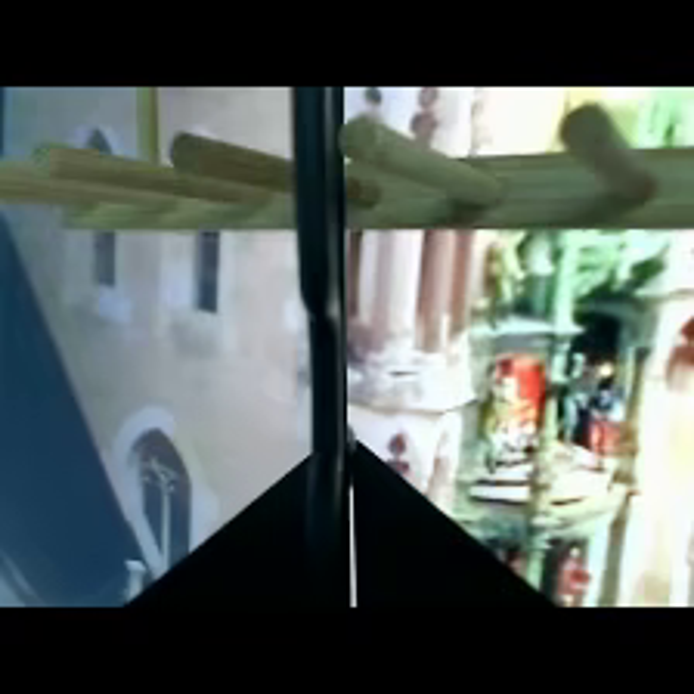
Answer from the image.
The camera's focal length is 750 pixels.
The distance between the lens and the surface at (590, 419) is 0.22 meters.
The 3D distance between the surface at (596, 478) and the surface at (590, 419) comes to 0.02 meters.
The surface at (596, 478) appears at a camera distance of 0.22 meters.
